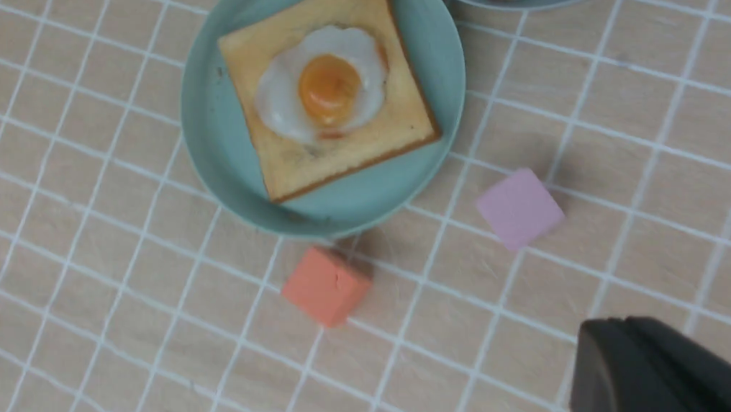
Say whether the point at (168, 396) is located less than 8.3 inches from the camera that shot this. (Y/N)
N

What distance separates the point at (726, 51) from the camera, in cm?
36.4 centimeters

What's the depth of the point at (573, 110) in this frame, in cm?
38.3 centimeters

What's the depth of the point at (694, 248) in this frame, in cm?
35.8 centimeters

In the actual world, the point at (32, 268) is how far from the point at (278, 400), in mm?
209 millimeters

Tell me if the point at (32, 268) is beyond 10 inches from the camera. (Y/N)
Y

